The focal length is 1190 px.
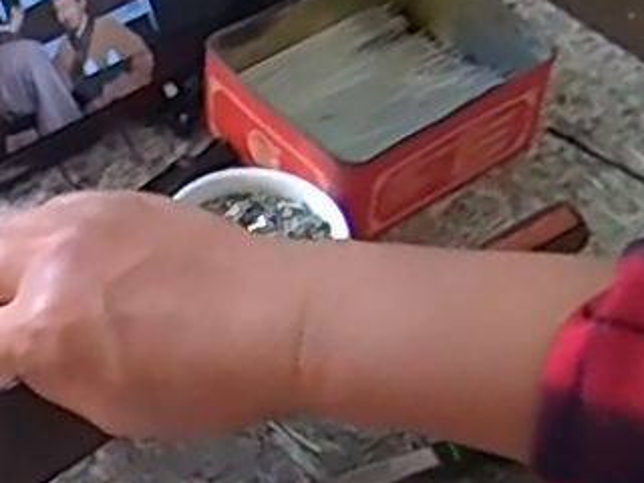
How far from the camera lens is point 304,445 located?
0.432 metres

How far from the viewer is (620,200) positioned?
0.532m

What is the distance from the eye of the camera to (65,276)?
352mm

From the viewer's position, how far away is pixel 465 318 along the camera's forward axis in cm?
35.5

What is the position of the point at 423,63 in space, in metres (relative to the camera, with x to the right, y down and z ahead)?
(0.046, -0.084, 0.575)

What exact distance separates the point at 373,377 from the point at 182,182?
0.171 metres

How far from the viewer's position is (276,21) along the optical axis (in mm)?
538

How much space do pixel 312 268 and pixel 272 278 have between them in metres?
0.013

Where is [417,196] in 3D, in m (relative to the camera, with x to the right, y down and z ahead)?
(0.038, -0.019, 0.505)

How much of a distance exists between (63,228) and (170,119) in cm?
18.5

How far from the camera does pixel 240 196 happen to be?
487 mm

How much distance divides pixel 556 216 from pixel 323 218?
0.305 feet

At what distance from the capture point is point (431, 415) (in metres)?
0.352

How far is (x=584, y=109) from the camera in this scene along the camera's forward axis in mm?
573

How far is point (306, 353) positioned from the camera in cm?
35.2

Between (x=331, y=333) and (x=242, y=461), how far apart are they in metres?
0.094

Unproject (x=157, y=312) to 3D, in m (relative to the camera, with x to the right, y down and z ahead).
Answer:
(-0.049, 0.021, 0.349)
